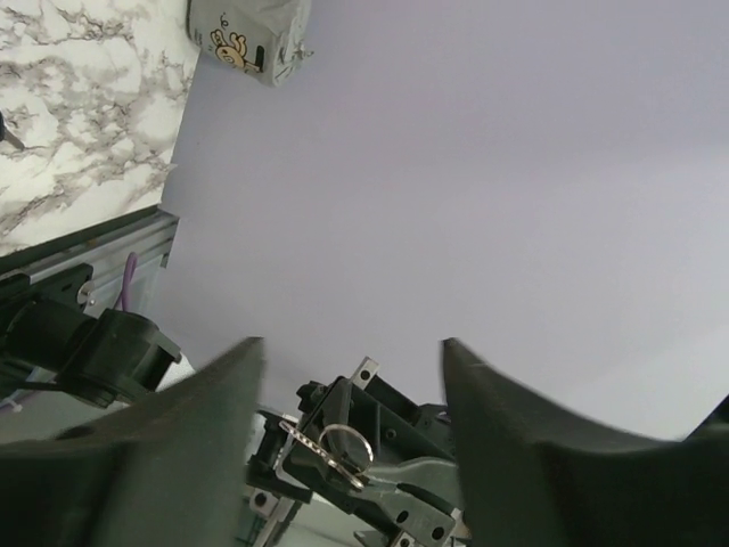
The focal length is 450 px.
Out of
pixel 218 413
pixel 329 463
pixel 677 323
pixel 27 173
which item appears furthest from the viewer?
pixel 677 323

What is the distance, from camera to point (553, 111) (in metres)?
0.605

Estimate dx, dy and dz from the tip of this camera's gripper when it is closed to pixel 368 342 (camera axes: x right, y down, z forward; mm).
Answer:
(8, 87, 592)

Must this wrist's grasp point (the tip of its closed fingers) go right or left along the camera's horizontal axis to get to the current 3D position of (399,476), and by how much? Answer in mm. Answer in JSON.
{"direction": "right", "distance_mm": 22}

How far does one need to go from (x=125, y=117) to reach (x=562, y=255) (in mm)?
598

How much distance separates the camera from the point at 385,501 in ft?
0.715

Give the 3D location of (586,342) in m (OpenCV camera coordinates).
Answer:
(0.346, 0.101, 0.703)

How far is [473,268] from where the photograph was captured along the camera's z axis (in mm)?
685

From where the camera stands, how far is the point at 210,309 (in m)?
0.754

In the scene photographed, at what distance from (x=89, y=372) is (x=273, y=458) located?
11.20 inches

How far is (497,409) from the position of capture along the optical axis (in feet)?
0.259

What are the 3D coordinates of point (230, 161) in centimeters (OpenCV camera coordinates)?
(-20.7, -17.7, 67.1)

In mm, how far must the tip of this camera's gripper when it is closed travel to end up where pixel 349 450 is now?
59

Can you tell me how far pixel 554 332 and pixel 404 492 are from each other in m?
0.545

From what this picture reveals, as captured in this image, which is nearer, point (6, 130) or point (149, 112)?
point (6, 130)

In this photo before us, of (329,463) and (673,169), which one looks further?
(673,169)

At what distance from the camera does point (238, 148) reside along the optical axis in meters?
0.664

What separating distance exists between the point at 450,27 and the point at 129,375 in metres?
0.572

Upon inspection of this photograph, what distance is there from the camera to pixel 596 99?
1.951 feet

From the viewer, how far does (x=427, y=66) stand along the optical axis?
0.611m

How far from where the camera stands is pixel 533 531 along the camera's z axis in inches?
2.46

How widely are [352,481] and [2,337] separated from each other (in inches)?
15.94

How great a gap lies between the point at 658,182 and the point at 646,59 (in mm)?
163

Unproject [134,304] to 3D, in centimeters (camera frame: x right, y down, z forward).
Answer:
(-36.9, 4.1, 70.2)

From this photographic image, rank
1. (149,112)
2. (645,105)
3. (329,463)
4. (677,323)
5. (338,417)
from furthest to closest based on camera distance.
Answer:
1. (677,323)
2. (645,105)
3. (149,112)
4. (338,417)
5. (329,463)

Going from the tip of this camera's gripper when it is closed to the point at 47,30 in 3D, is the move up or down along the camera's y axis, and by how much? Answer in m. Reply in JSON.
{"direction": "up", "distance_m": 0.207}

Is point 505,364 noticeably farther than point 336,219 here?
Yes
